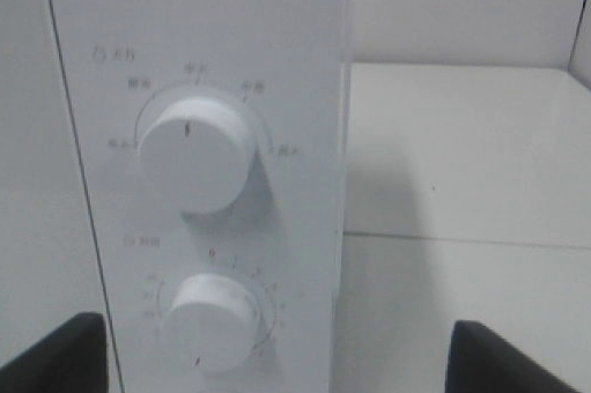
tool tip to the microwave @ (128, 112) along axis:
9.0 cm
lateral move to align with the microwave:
4.9 cm to the left
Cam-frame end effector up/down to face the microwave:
Up
